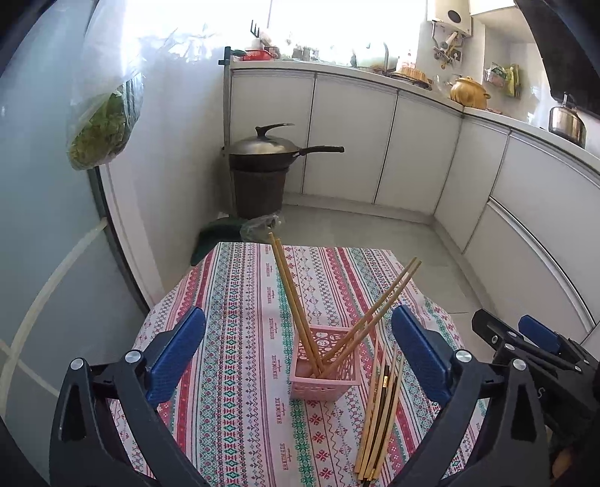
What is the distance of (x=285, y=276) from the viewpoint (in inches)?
9.69

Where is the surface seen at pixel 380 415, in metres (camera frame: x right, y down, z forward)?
(0.116, 0.244, 0.249)

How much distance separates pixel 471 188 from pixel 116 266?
51.60 inches

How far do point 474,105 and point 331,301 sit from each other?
1.196 metres

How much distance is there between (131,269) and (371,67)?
1.569m

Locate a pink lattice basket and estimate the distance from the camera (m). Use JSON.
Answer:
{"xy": [325, 368], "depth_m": 0.265}

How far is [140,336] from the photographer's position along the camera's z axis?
0.307m

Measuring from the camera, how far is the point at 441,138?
95.8 cm

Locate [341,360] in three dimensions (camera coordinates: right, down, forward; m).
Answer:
(0.049, 0.137, 0.247)

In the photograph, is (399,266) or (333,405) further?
(399,266)

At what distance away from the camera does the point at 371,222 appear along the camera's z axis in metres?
1.233

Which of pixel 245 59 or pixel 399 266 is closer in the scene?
pixel 399 266

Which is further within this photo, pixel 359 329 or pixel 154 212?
pixel 154 212

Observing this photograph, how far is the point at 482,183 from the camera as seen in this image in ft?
2.551

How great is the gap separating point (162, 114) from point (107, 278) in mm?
455

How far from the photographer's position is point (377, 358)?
333mm

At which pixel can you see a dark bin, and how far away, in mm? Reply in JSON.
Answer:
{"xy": [260, 177], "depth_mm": 885}

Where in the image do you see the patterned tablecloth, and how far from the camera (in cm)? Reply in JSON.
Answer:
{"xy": [240, 299], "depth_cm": 40.7}

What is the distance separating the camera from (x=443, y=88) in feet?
3.348

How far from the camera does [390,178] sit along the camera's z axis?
44.58 inches
